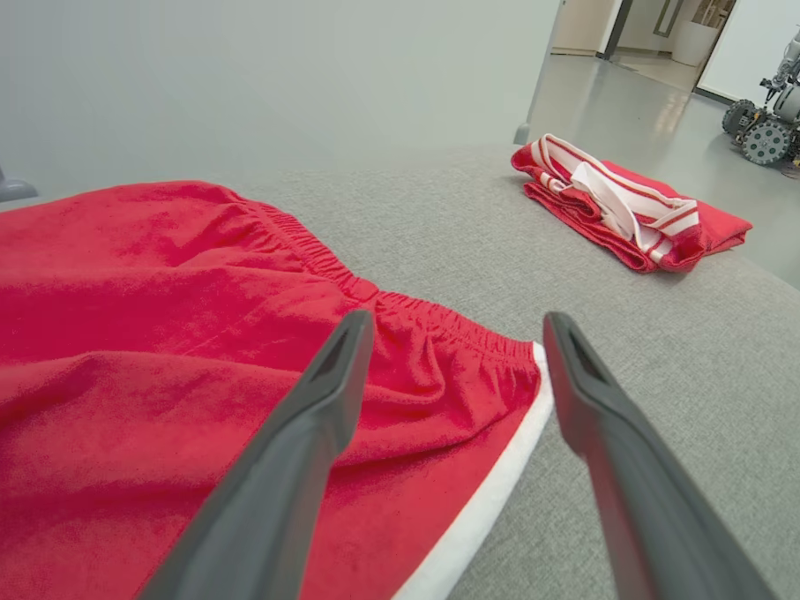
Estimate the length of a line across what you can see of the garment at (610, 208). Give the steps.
Actual size ≈ 19.1 cm
Edge pixels: (511, 164), (708, 253)
Size in the image = √((708 - 511)² + (253 - 164)²) = 216 px
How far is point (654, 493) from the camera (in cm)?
6.2
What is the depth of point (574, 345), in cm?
9.3
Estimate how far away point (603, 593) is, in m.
0.156
